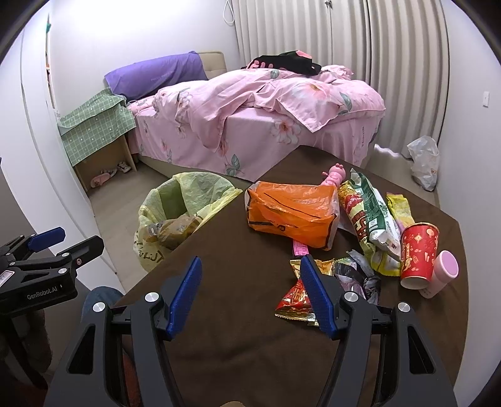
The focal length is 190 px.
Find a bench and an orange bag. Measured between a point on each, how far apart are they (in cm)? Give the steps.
Bench: pixel (238, 313), depth ≈ 20.7 cm
Orange bag: pixel (291, 213), depth ≈ 26.3 cm
Difference across the image ≈ 13.8 cm
Depth difference = 26.3 - 20.7 = 5.6 cm
Distance = sqrt(difference across the image^2 + depth difference^2) = sqrt(13.8^2 + 5.6^2) = 14.9 cm
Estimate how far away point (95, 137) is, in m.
1.146
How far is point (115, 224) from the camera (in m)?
1.094
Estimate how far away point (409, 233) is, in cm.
21.7
